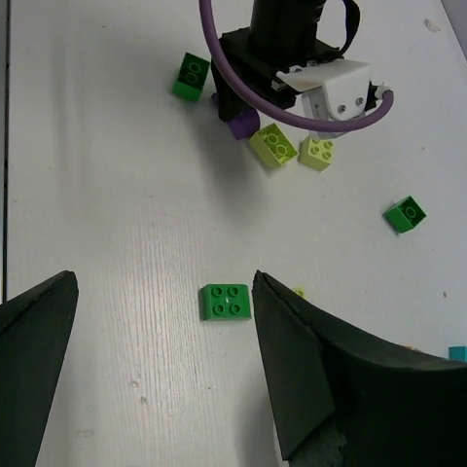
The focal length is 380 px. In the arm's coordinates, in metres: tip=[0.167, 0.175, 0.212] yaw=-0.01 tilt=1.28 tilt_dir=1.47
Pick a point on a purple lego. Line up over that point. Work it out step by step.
Purple lego: at (245, 124)
Spot straight below the gripper: (103, 339)
Gap right in the picture ≈ 0.136 m
Gap up in the picture ≈ 0.239 m
Picture right, in the arm's axes = (cos(yaw), sin(yaw)) = (cos(-0.01), sin(-0.01)) = (1.000, -0.010)
Picture up, in the arm's axes = (-sin(yaw), cos(yaw)) = (0.010, 1.000)
Move = gap right × picture right + gap up × picture up = 0.136 × (1.000, -0.010) + 0.239 × (0.010, 1.000) = (0.138, 0.238) m
Goal = tip + move = (0.167, 0.175) + (0.138, 0.238) = (0.305, 0.413) m
Distance to move = √(0.138² + 0.238²) = 0.275 m
Lined up before the move (within 0.02 m)? 0.275 ≥ 0.02, so no
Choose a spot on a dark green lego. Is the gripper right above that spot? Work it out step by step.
Dark green lego: at (224, 301)
Spot straight below the gripper: (103, 339)
Gap right in the picture ≈ 0.105 m
Gap up in the picture ≈ 0.037 m
Picture right, in the arm's axes = (cos(yaw), sin(yaw)) = (cos(-0.01), sin(-0.01)) = (1.000, -0.010)
Picture up, in the arm's axes = (-sin(yaw), cos(yaw)) = (0.010, 1.000)
Move = gap right × picture right + gap up × picture up = 0.105 × (1.000, -0.010) + 0.037 × (0.010, 1.000) = (0.105, 0.036) m
Goal = tip + move = (0.167, 0.175) + (0.105, 0.036) = (0.272, 0.211) m
Distance to move = √(0.105² + 0.036²) = 0.111 m
Lined up (within 0.02 m)? 0.111 ≥ 0.02, so no
